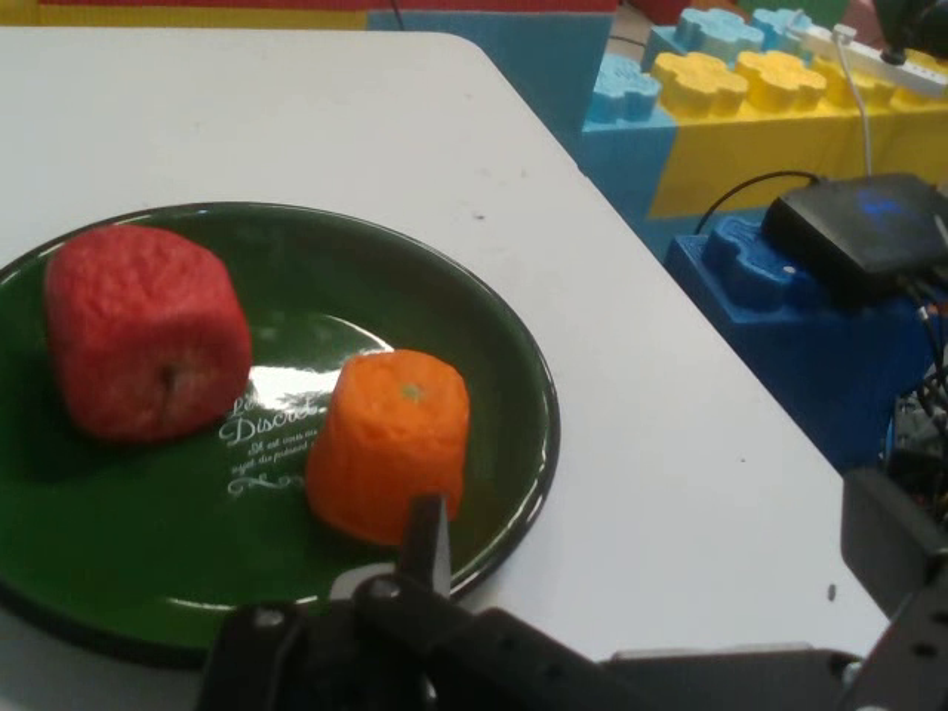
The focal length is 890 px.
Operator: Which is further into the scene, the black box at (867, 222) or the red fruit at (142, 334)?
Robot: the black box
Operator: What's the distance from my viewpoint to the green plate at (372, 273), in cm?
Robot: approximately 40.7 cm
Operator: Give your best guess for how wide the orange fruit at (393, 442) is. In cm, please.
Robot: approximately 5.2 cm
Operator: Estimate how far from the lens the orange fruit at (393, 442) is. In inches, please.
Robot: approximately 11.6 in
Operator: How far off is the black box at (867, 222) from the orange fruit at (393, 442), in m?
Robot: approximately 0.794 m
